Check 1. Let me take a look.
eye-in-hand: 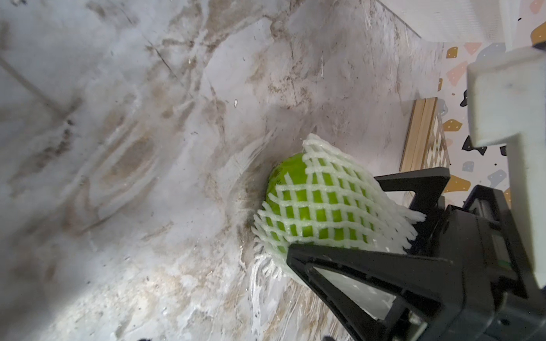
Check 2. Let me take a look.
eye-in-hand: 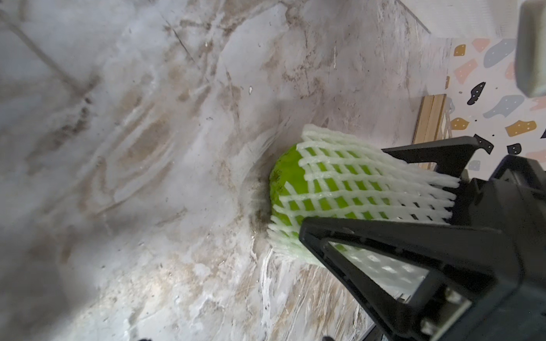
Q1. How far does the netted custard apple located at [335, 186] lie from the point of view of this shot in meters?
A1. 0.15 m

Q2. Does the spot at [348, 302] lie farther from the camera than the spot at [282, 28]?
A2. yes

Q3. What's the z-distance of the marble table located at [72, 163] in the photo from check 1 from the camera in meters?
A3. 0.10 m

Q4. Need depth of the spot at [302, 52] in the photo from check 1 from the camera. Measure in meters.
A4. 0.22 m

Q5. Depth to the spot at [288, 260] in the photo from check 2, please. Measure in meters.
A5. 0.21 m

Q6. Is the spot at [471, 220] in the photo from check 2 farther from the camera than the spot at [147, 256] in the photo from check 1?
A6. yes

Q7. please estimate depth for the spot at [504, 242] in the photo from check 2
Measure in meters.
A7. 0.11 m

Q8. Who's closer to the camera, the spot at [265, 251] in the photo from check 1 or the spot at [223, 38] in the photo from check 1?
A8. the spot at [223, 38] in the photo from check 1

